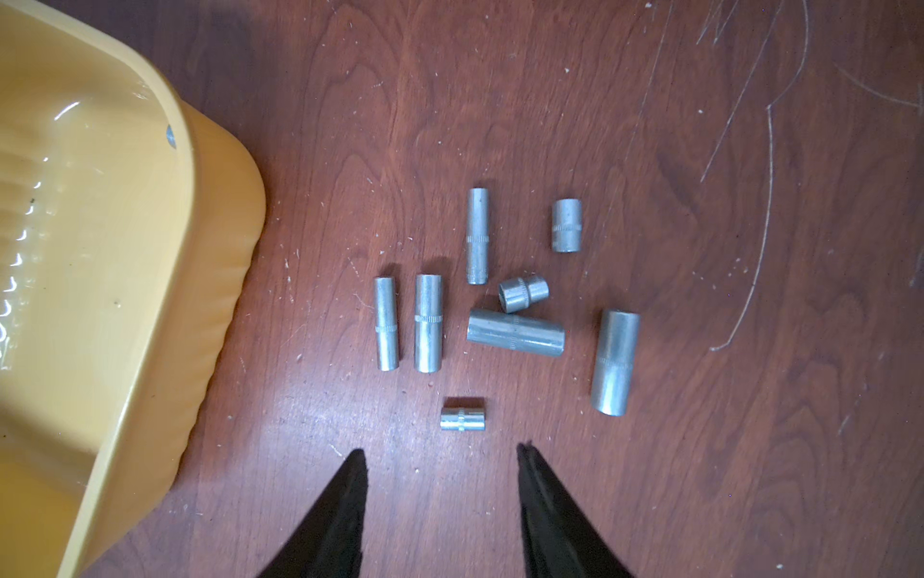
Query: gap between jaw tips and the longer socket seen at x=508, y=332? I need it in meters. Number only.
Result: 0.075
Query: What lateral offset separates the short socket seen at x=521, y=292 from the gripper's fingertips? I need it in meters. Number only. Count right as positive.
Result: 0.034
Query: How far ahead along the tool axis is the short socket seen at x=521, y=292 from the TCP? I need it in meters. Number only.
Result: 0.077
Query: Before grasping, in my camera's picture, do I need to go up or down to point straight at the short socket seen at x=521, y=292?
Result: up
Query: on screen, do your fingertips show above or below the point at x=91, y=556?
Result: above
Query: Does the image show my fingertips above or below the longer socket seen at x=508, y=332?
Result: below
